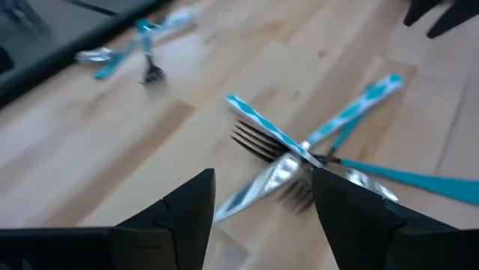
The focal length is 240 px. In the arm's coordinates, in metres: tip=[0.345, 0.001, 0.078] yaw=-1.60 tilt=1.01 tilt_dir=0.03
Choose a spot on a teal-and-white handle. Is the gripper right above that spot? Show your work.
Teal-and-white handle: at (382, 89)
Spot straight below the gripper: (267, 237)
Error right in the picture ≈ 0.120 m
Error up in the picture ≈ 0.129 m
Picture right, in the arm's axes = (cos(yaw), sin(yaw)) = (cos(-1.60), sin(-1.60)) = (-0.029, -1.000)
Picture up, in the arm's axes = (-sin(yaw), cos(yaw)) = (1.000, -0.029)
Move = error right × picture right + error up × picture up = 0.120 × (-0.029, -1.000) + 0.129 × (1.000, -0.029) = (0.126, -0.124) m
Goal = tip + move = (0.345, 0.001) + (0.126, -0.124) = (0.471, -0.123) m
Distance to move = √(0.126² + (-0.124)²) = 0.177 m
Lined up (within 0.02 m)? 0.177 ≥ 0.02, so no
